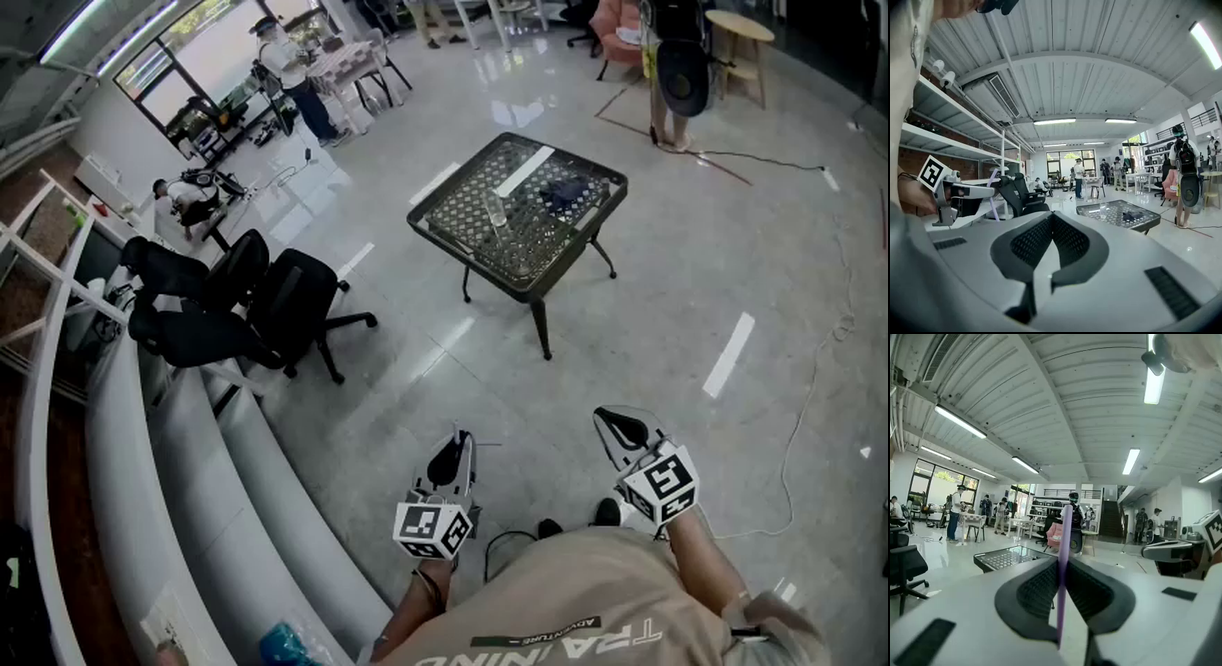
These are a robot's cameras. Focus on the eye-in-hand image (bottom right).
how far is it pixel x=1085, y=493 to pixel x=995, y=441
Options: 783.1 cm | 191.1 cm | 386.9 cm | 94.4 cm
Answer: 386.9 cm
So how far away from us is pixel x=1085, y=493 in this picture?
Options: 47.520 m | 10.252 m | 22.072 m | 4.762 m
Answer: 4.762 m
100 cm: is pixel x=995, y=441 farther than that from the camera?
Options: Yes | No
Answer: Yes
